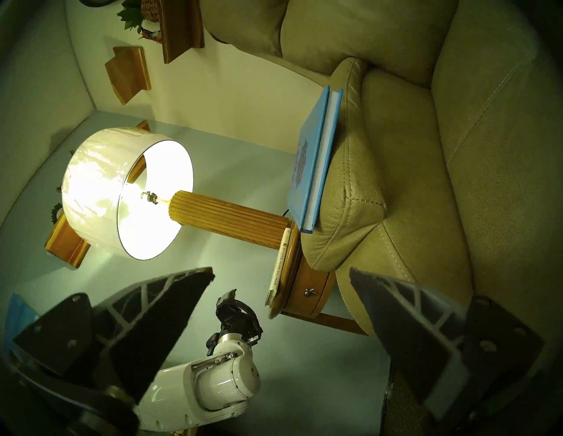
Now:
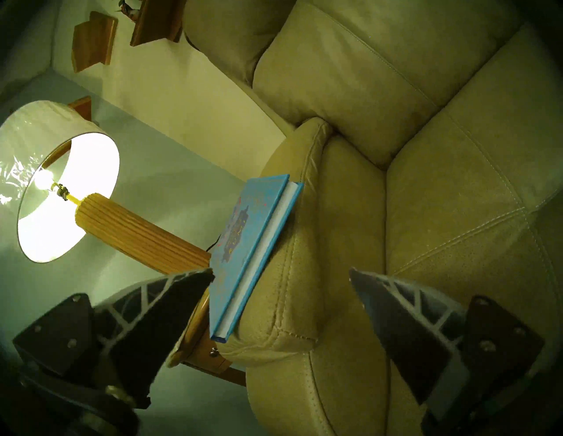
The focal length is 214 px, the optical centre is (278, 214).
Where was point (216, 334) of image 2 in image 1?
[303, 227]
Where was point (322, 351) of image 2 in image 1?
[394, 219]
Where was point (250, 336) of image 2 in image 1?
[329, 218]
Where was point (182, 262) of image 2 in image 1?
[265, 228]
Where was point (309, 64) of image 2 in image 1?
[324, 14]
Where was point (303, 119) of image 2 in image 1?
[336, 66]
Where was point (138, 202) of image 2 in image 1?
[215, 196]
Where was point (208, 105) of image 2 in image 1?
[248, 93]
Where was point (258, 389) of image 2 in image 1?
[349, 281]
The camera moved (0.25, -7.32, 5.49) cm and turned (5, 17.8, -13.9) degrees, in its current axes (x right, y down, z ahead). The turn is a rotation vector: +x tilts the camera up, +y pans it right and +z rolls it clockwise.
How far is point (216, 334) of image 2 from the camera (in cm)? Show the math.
In image 1: (303, 227)
Lens distortion: too large to triangulate
Estimated depth ≈ 17.9 cm
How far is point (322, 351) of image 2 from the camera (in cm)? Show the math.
In image 1: (394, 219)
Lens distortion: too large to triangulate
Estimated depth ≈ 17.1 cm
